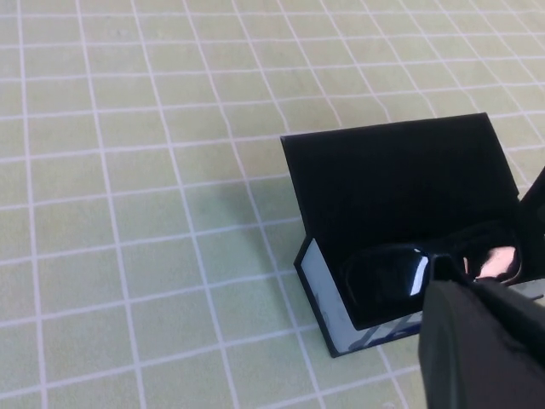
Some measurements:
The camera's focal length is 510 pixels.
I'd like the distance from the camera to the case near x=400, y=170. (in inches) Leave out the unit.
13

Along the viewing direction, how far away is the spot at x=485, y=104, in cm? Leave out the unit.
47

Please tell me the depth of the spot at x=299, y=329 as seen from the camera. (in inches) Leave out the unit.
12

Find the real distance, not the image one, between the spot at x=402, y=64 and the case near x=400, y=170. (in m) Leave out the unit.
0.20

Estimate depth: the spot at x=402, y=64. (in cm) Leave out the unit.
49

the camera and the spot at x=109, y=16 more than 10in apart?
yes

